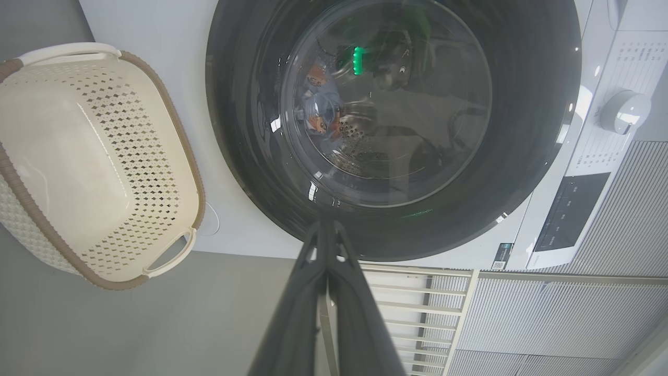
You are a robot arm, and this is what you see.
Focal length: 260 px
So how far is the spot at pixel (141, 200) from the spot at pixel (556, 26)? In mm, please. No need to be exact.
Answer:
636
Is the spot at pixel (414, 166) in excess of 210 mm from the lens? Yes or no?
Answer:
yes
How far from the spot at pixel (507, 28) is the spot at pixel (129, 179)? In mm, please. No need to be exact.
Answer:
596
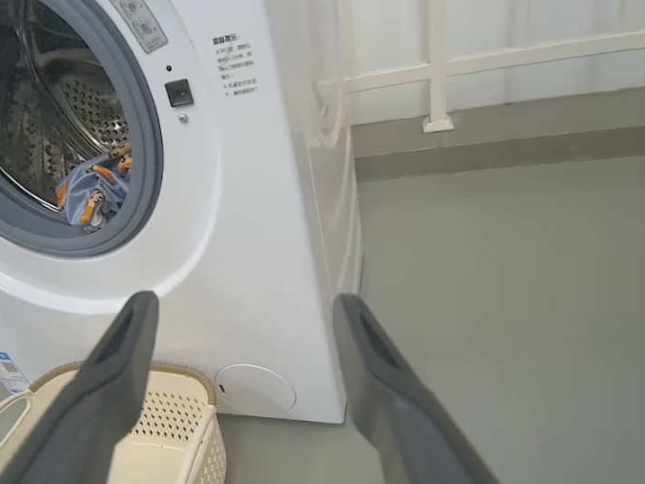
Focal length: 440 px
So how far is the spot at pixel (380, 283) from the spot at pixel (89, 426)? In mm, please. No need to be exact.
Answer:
738
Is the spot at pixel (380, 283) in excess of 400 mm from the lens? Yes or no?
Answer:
yes
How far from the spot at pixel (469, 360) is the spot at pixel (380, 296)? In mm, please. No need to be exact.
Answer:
174
